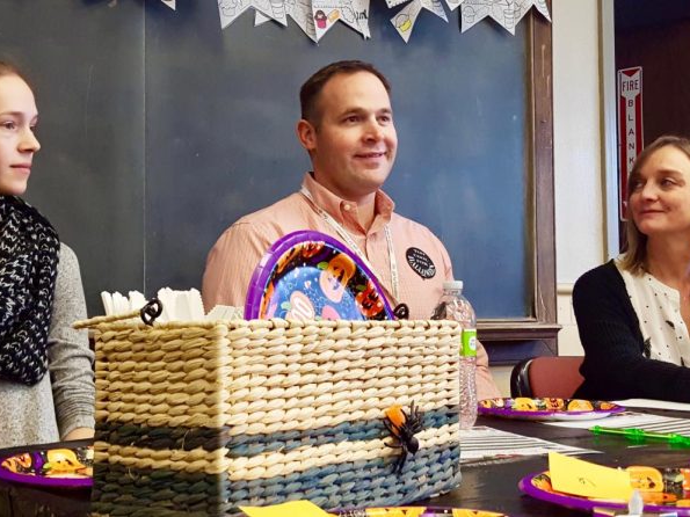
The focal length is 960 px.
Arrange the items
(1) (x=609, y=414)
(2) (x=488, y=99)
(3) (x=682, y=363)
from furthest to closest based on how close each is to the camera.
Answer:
(2) (x=488, y=99)
(3) (x=682, y=363)
(1) (x=609, y=414)

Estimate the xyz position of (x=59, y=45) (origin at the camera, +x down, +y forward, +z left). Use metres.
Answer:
(-0.51, 2.31, 0.69)

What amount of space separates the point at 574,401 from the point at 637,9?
374 cm

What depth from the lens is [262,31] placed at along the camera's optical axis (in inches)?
105

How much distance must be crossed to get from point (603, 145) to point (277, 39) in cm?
145

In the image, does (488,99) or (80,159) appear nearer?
(80,159)

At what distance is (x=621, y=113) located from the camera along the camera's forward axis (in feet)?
15.9

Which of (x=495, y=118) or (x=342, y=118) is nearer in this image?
(x=342, y=118)

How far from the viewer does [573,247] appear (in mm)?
3495

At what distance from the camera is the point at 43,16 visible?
2.29 meters

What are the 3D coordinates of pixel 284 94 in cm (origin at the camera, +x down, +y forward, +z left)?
(-46, 271, 17)

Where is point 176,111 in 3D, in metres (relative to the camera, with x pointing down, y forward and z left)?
(-0.38, 2.50, 0.44)

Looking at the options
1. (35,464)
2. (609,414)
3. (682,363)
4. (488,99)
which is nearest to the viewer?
(35,464)

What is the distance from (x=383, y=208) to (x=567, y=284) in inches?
51.3

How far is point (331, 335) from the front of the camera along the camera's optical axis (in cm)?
76

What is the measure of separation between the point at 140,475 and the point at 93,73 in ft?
5.90

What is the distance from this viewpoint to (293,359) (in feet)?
2.42

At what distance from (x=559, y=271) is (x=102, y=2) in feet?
6.13

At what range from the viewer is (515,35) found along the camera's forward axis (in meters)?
3.25

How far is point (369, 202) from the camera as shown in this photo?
2378mm

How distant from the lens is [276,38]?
2699mm

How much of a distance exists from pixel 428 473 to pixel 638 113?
4245 millimetres

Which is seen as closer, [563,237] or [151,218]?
[151,218]
